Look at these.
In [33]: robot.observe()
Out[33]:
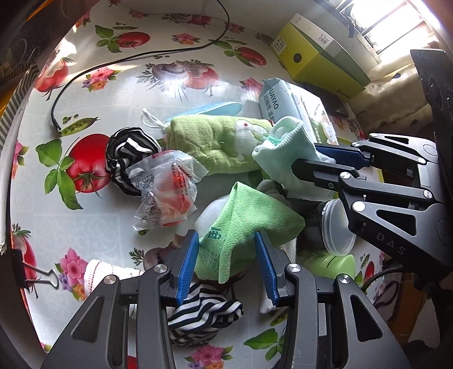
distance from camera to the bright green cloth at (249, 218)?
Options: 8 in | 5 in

5 in

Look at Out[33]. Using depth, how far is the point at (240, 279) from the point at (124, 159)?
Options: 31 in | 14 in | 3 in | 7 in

7 in

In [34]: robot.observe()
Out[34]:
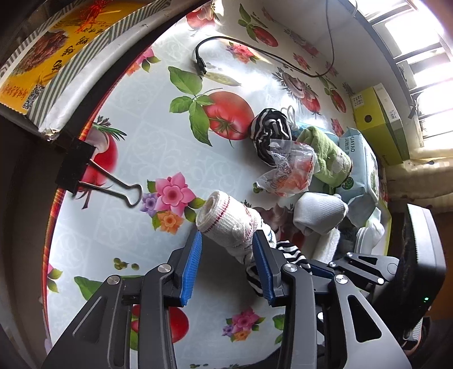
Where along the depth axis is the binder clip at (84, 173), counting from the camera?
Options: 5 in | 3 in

5 in

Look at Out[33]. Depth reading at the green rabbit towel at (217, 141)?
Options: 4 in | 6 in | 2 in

6 in

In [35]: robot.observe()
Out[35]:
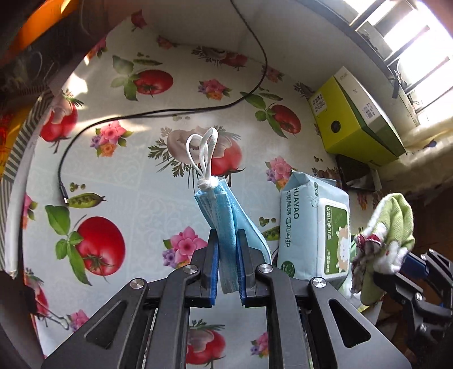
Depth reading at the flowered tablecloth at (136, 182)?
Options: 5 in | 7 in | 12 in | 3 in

7 in

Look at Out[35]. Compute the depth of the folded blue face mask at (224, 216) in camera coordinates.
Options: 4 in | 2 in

4 in

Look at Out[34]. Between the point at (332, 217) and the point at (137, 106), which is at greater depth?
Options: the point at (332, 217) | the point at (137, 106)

the point at (332, 217)

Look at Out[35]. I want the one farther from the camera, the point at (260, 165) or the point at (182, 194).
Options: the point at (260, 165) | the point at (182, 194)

the point at (260, 165)

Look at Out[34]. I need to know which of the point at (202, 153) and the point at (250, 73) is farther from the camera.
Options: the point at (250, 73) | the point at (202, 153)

the point at (250, 73)

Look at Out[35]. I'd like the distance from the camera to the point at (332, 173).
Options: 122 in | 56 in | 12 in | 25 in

12 in

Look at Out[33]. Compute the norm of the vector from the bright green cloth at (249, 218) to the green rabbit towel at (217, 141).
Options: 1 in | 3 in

3 in

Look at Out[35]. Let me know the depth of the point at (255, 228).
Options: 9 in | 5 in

5 in

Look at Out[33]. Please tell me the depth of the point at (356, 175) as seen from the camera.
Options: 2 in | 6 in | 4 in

4 in

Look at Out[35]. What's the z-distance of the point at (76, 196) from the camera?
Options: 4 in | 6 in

6 in

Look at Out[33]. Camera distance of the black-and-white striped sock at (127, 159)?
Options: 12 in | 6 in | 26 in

6 in

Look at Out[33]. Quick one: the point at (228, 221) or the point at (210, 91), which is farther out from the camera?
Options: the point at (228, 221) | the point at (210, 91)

the point at (210, 91)

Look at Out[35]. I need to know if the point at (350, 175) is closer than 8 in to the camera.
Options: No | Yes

No

